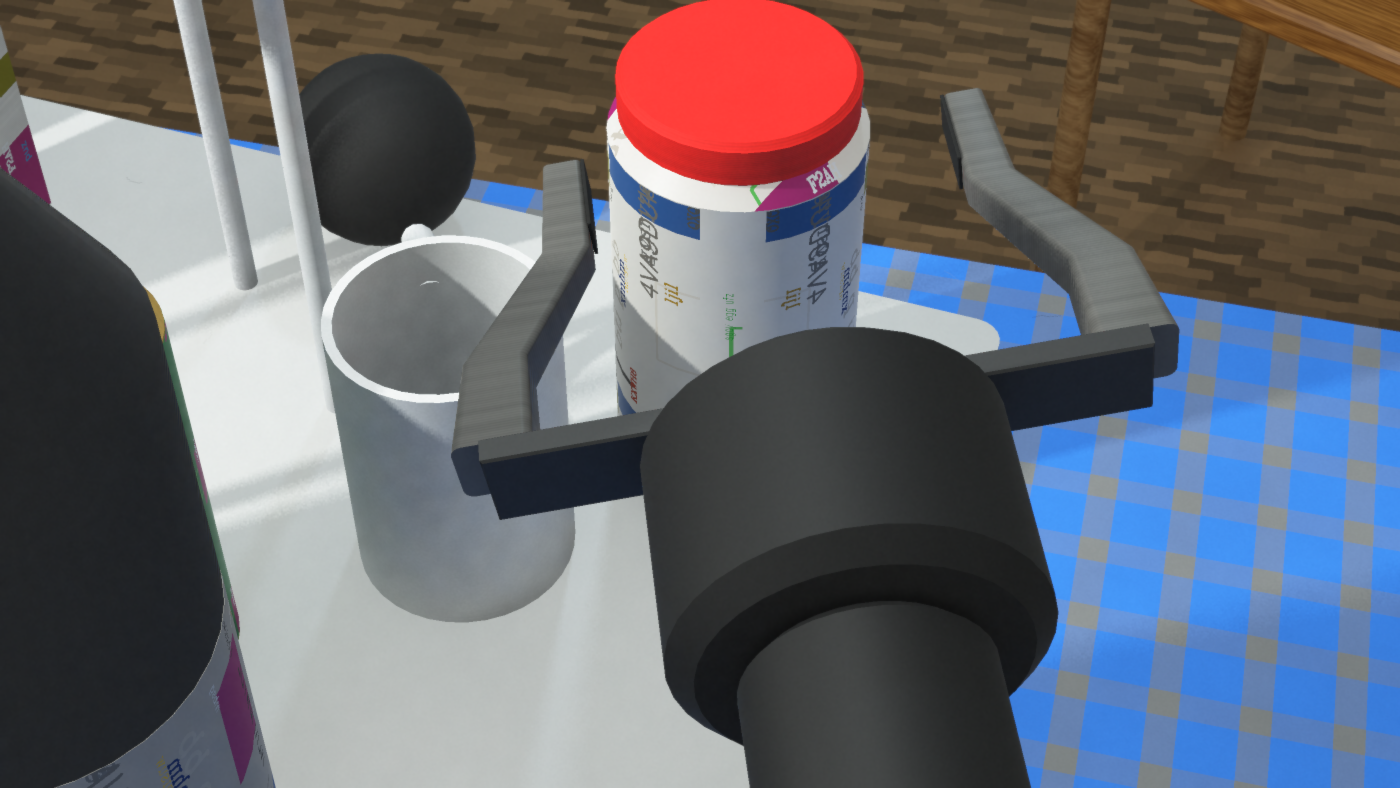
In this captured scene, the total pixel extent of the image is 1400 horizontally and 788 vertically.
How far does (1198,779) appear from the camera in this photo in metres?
0.611

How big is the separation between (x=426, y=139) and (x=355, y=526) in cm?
14.4

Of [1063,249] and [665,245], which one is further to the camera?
[665,245]

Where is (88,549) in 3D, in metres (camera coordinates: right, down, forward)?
(-0.112, 0.028, 0.391)

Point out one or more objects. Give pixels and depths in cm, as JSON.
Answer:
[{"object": "mug", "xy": [407, 438], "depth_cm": 59.0}]

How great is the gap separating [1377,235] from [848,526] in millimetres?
1899

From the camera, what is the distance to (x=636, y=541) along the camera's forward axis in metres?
0.670

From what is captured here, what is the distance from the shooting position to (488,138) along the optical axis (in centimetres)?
223.3

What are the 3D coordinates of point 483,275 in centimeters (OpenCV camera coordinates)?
(-6.4, -3.5, 63.0)

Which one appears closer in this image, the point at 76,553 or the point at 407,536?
the point at 76,553

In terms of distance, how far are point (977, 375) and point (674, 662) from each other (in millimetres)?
77

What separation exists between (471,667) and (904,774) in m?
0.315

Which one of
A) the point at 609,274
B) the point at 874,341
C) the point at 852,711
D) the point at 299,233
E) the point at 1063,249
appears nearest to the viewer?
the point at 852,711

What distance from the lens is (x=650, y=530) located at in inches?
15.51

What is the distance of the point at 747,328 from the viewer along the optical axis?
608 mm

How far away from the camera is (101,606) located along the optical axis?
1.319 feet

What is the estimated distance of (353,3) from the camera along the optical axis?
239.6 cm

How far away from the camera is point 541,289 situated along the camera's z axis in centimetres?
44.2
